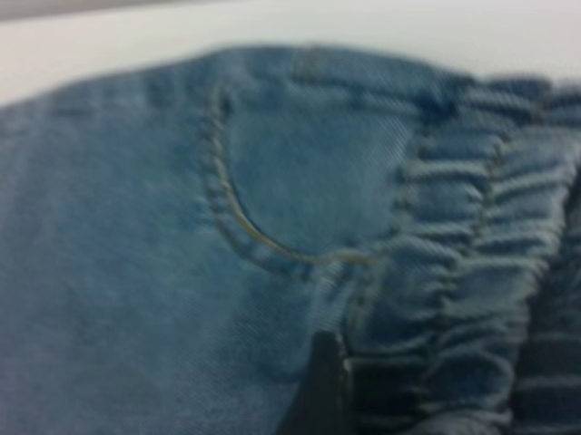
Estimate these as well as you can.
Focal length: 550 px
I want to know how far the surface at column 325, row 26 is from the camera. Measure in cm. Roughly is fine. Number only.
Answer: 23
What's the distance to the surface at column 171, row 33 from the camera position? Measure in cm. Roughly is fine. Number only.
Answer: 28
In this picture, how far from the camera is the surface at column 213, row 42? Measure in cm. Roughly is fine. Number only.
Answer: 26
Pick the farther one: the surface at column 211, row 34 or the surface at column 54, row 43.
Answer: surface at column 54, row 43
